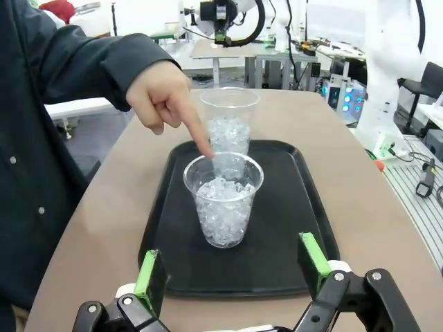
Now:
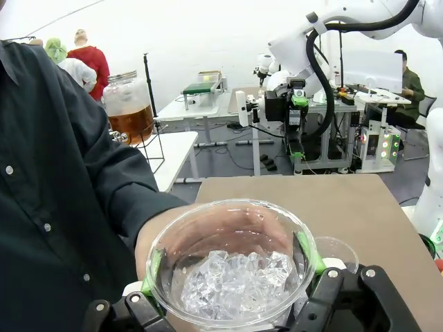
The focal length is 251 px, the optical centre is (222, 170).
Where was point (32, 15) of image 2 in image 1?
out of view
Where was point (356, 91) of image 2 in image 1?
[318, 45]
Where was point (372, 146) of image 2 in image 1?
[333, 99]
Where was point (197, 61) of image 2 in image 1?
[165, 14]
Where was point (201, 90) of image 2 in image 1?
[165, 36]
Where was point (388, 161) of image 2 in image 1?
[350, 115]
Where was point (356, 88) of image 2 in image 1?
[319, 42]
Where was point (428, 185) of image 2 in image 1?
[366, 99]
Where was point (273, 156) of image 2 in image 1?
hidden
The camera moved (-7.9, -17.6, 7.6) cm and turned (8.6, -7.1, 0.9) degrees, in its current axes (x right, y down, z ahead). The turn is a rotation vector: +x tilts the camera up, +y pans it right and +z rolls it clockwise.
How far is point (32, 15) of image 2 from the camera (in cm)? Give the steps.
Same point in image 1: out of view, so can't triangulate
Depth by eye: about 300.2 cm
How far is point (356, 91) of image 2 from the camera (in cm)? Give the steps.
Same point in image 1: (318, 45)
Lens distortion: too large to triangulate
Depth by eye: about 216.5 cm
